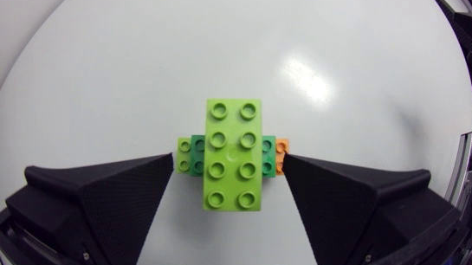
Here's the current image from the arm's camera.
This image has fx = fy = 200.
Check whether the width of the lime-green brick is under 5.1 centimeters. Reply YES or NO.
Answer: YES
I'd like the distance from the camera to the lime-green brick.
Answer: 9.6 centimeters
